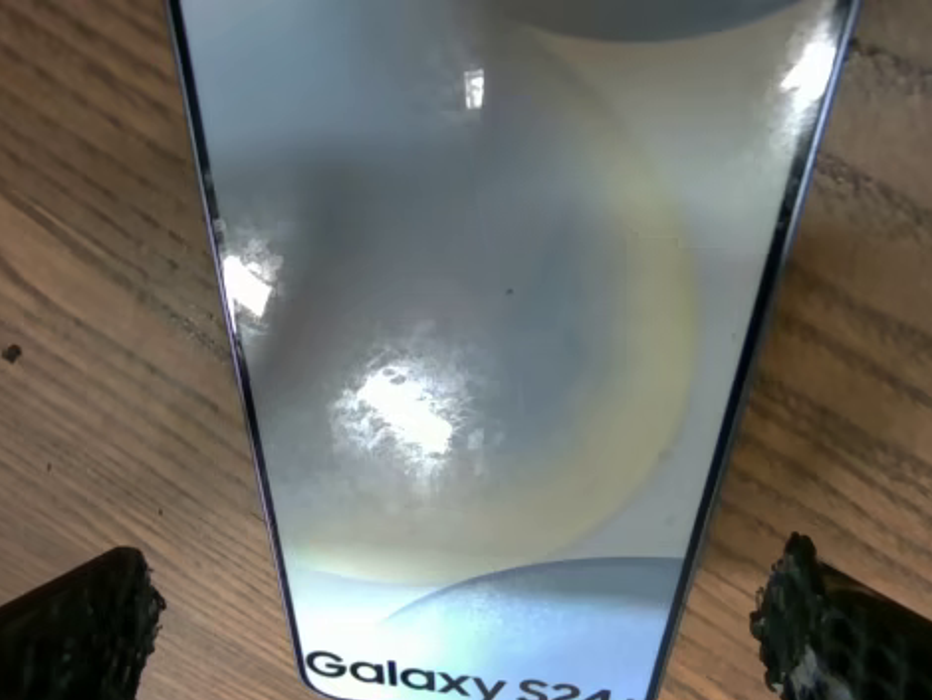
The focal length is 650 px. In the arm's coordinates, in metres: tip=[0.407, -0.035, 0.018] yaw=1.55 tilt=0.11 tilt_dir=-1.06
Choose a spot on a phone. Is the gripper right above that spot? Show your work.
Phone: pixel (504, 169)
Where the gripper would land: (472, 517)
Gap right in the picture ≈ 0.004 m
Gap up in the picture ≈ 0.058 m
Picture right, in the arm's axes = (cos(yaw), sin(yaw)) = (cos(1.55), sin(1.55)) = (0.021, 1.000)
Picture up, in the arm's axes = (-sin(yaw), cos(yaw)) = (-1.000, 0.021)
Move = gap right × picture right + gap up × picture up = 0.004 × (0.021, 1.000) + 0.058 × (-1.000, 0.021) = (-0.058, 0.005) m
Goal = tip + move = (0.407, -0.035) + (-0.058, 0.005) = (0.349, -0.030) m
Distance to move = √((-0.058)² + 0.005²) = 0.058 m
Lined up (within 0.02 m)? 0.058 ≥ 0.02, so no
